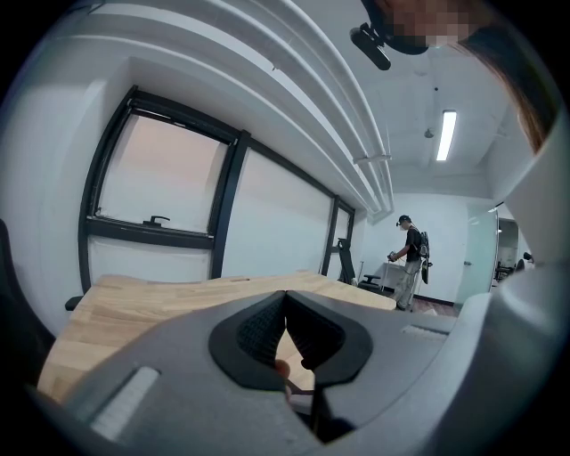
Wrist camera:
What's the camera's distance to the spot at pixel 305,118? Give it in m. 0.97 m
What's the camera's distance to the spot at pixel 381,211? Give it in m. 3.01 m
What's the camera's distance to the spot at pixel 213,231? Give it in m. 0.90 m
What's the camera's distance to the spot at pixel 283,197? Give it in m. 1.38 m
